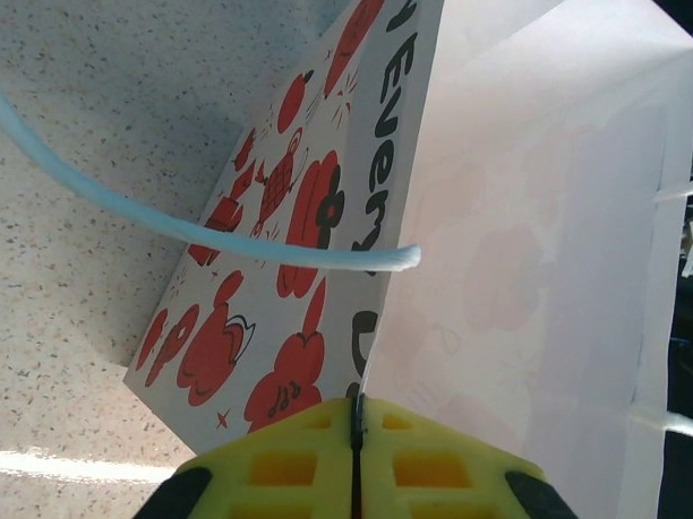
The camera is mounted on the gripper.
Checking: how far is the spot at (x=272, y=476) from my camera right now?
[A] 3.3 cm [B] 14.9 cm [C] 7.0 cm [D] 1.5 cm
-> [C]
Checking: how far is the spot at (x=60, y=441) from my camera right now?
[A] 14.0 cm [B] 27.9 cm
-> [B]
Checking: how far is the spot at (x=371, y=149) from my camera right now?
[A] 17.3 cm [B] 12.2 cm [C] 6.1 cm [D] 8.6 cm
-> [B]
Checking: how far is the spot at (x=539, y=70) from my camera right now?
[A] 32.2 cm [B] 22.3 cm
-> [B]
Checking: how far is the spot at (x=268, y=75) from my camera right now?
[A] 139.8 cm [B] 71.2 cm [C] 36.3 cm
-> [C]
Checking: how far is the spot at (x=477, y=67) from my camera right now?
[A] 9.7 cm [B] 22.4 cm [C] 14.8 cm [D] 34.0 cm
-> [B]
